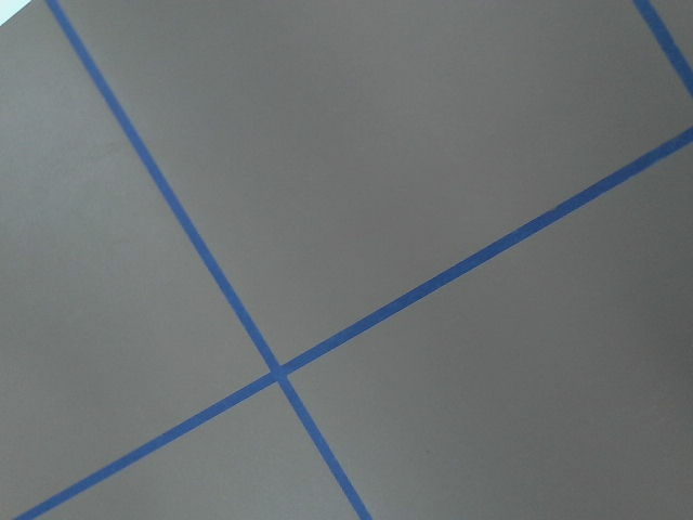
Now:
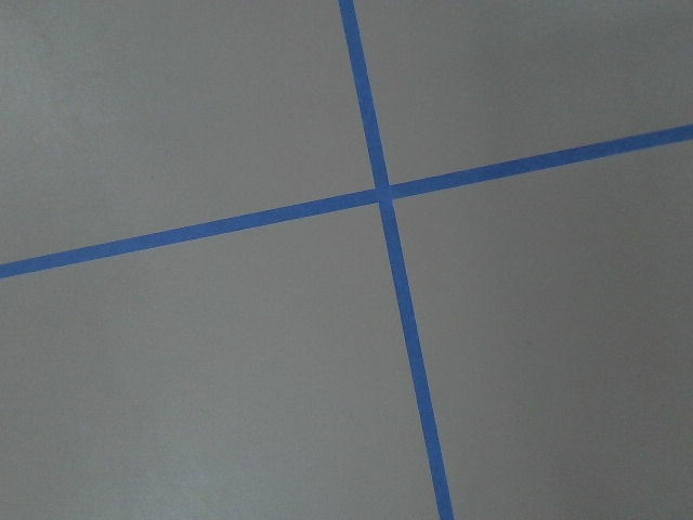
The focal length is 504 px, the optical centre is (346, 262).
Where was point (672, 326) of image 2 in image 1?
[537, 405]
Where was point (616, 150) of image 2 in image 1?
[440, 283]
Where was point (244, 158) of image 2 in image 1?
[170, 380]
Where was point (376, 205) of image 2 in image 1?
[276, 383]
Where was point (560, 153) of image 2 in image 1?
[397, 300]
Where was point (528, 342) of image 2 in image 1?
[428, 451]
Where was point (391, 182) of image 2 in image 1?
[281, 363]
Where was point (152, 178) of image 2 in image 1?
[113, 414]
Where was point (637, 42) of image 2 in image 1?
[424, 195]
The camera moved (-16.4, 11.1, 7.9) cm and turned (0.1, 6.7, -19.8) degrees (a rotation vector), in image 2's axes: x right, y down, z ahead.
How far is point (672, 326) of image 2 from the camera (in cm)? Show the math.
Match in image 1: (537, 405)
Lens distortion: small
Without the rotation = (537, 405) rotated by (-0.1, -6.7, 19.8) degrees = (416, 446)
Disparity in x = 416 - 672 = -256 px
Pixels from centre = 416 - 346 = 70 px
Depth = (focal length * move right - pixels from centre * move ahead) / disparity = (504 * (-16.4) - 70 * 7.9) / (-256) = (-8265.6 - 553) / (-256) = -8818.6 / (-256) = 34.4 cm
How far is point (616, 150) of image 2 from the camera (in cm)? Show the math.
Match in image 1: (440, 283)
Lens distortion: small
Without the rotation = (440, 283) rotated by (-0.1, -6.7, 19.8) degrees = (369, 304)
Disparity in x = 369 - 616 = -247 px
Pixels from centre = 369 - 346 = 23 px
Depth = (focal length * move right - pixels from centre * move ahead) / disparity = (504 * (-16.4) - 23 * 7.9) / (-247) = (-8265.6 - 181.7) / (-247) = -8447.3 / (-247) = 34.2 cm
